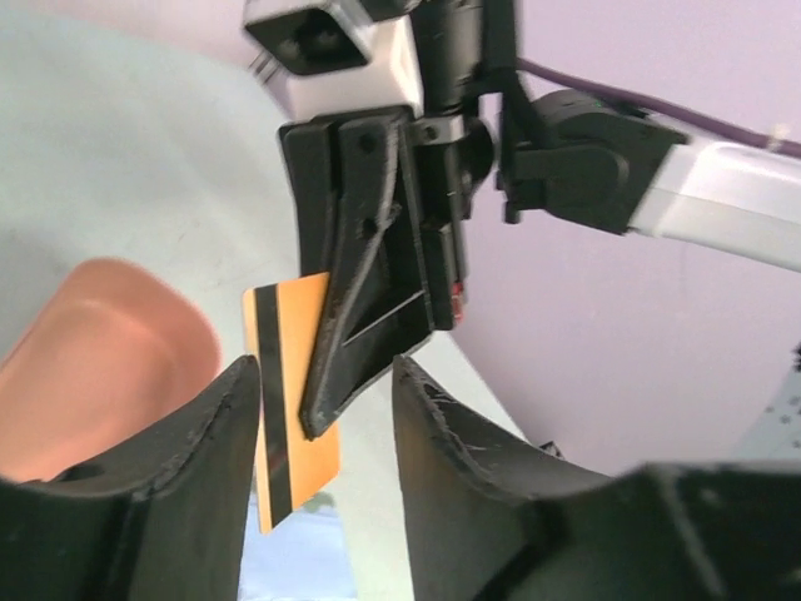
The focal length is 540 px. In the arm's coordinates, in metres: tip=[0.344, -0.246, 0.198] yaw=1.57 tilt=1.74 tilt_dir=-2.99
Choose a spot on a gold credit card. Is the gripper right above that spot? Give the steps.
Gold credit card: pixel (295, 462)
Going straight down, the gripper lands at: (44, 592)
Offset right in the image: about 0.033 m
Offset up in the image: about 0.014 m
Image right, in the arm's axes = (cos(yaw), sin(yaw)) = (cos(1.57), sin(1.57)) = (0.001, 1.000)
Image up, in the arm's axes = (-sin(yaw), cos(yaw)) = (-1.000, 0.001)
Move = offset right * image right + offset up * image up = 0.033 * (0.001, 1.000) + 0.014 * (-1.000, 0.001) = (-0.014, 0.033) m
Target = tip + move = (0.344, -0.246) + (-0.014, 0.033) = (0.330, -0.213) m
Length of the move = sqrt((-0.014)^2 + 0.033^2) = 0.036 m
Lined up (within 0.02 m)? 0.036 >= 0.02, so no
